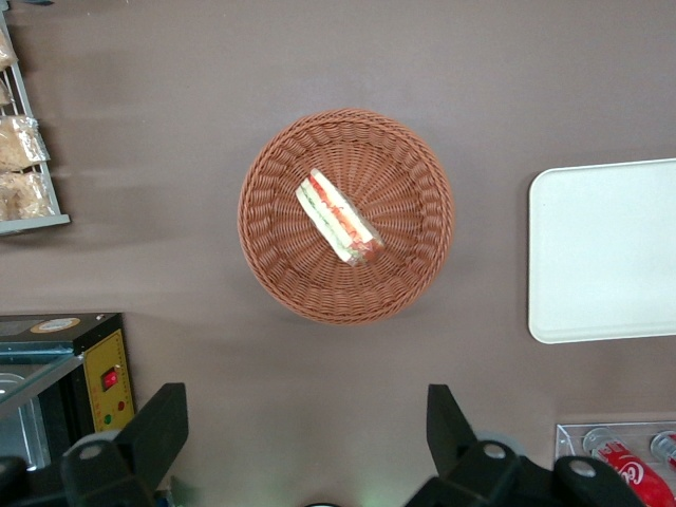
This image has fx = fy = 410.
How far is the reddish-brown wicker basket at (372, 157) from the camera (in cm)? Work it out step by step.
Physical size ≈ 29.1 cm
Opposite edges: (281, 302), (410, 131)
Apparent size = √((410 - 281)² + (302 - 131)²) = 214 px
Distance from the camera = focal length · physical size / apparent size = 410 · 29.1 / 214 = 55.8 cm
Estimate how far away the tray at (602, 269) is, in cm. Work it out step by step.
Physical size ≈ 26.5 cm
Opposite edges: (602, 165), (602, 339)
Apparent size = 339 - 165 = 174 px
Distance from the camera = focal length · physical size / apparent size = 410 · 26.5 / 174 = 62.4 cm
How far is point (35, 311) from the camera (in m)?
0.65
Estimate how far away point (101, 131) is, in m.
0.59
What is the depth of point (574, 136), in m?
0.58
